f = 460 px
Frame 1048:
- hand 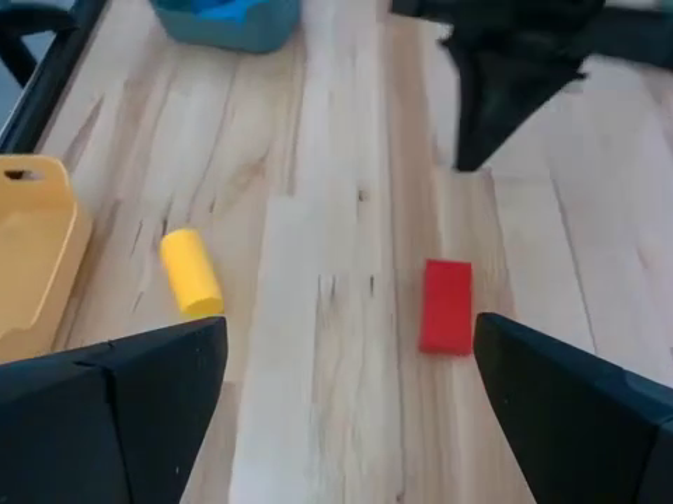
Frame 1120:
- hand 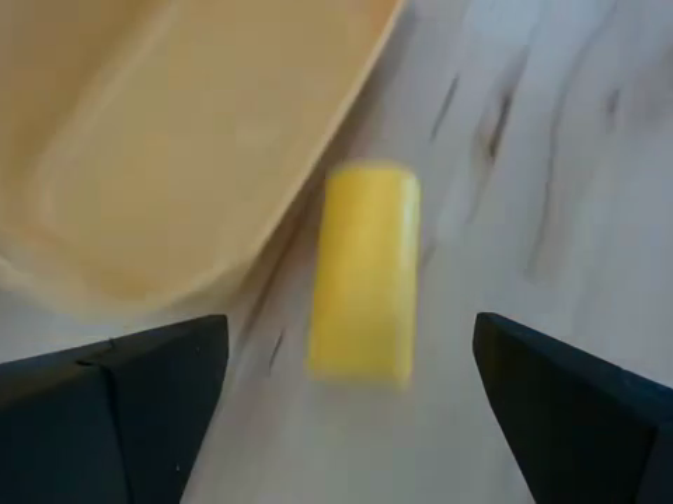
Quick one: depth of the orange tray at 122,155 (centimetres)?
The estimated depth of the orange tray at 122,155 from the camera is 16.0 centimetres.
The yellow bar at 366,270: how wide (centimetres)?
For the yellow bar at 366,270, the width is 2.7 centimetres.
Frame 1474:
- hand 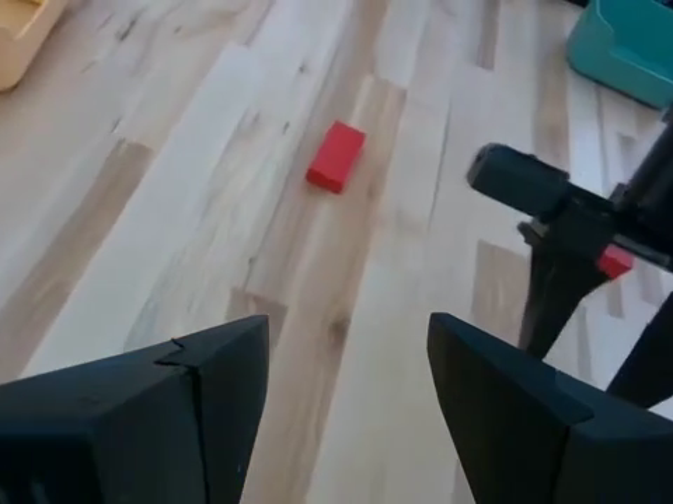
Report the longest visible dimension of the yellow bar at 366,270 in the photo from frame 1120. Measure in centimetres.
The object referred to as the yellow bar at 366,270 in the photo from frame 1120 is roughly 6.0 centimetres long.
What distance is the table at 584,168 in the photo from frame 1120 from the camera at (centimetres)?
The camera is separated from the table at 584,168 in the photo from frame 1120 by 15.8 centimetres.
